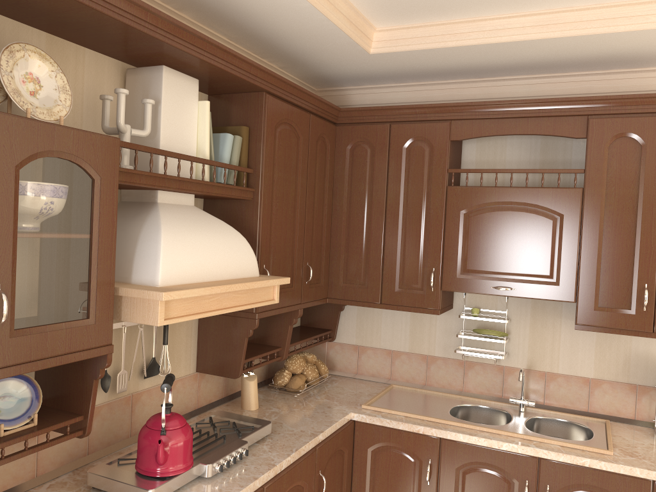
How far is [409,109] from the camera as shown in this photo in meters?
2.80

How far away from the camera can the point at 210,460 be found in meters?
1.90

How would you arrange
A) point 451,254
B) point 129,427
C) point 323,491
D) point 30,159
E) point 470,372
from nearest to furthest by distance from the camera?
1. point 30,159
2. point 129,427
3. point 323,491
4. point 451,254
5. point 470,372

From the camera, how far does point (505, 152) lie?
115 inches

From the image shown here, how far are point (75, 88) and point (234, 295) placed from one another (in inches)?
33.8

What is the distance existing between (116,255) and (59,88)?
1.75 feet

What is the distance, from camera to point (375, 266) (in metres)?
2.91

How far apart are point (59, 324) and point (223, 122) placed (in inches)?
48.5

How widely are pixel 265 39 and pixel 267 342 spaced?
1.42 meters

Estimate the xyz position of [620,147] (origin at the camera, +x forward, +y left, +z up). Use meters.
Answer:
(2.45, -1.26, 0.42)

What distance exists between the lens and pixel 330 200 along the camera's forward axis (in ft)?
9.79

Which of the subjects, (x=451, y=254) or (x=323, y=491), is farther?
(x=451, y=254)

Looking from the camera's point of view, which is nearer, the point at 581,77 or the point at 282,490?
the point at 282,490

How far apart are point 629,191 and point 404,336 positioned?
1.35m

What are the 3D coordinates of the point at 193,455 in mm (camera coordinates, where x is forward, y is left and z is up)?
(1950, 463, -718)

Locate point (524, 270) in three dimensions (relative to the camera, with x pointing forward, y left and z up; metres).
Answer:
(2.61, -0.90, -0.11)

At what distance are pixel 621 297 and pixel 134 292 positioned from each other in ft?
6.55

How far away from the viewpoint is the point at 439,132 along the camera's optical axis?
2.77 metres

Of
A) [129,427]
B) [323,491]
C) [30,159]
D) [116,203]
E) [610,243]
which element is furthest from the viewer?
[610,243]

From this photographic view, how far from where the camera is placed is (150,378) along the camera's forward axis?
2.25 meters

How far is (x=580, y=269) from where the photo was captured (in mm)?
2505

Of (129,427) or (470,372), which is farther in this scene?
(470,372)

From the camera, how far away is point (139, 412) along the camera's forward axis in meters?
2.19
